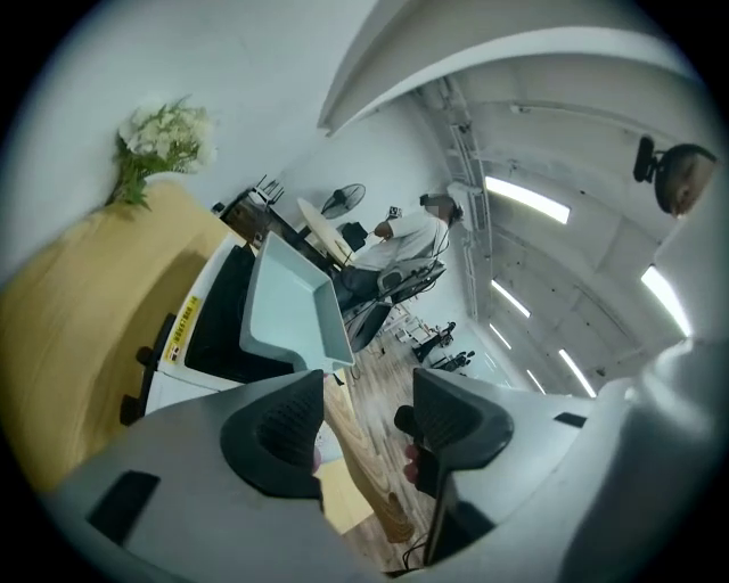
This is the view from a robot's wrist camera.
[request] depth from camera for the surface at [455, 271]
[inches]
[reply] 178.8 in
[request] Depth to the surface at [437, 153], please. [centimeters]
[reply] 250.9 cm
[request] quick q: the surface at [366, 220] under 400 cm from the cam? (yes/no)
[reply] yes
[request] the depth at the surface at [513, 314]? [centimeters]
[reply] 448.5 cm
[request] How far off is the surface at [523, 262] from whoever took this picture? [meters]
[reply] 3.002 m
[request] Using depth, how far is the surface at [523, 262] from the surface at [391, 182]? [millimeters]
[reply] 3296 mm
